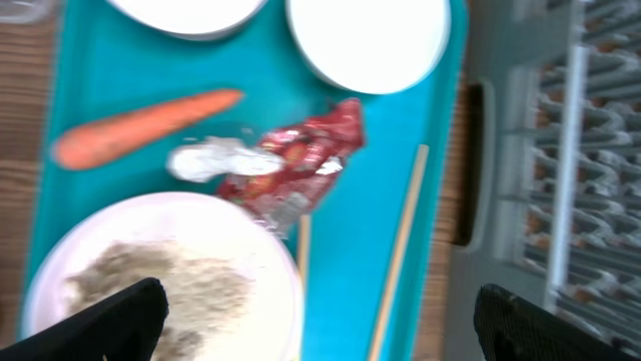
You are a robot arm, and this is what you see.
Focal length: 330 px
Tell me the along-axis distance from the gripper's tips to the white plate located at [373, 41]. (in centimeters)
18.1cm
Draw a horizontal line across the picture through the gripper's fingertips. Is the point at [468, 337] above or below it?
below
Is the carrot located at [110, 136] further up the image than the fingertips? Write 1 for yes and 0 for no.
1
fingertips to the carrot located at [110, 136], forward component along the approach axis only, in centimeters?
13.6cm
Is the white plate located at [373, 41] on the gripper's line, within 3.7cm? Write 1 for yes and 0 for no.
0
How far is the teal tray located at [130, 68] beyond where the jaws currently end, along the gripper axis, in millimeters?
180mm
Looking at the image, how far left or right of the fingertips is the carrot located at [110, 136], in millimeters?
141mm to the left
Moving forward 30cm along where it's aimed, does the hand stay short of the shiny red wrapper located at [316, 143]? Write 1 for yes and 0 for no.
0
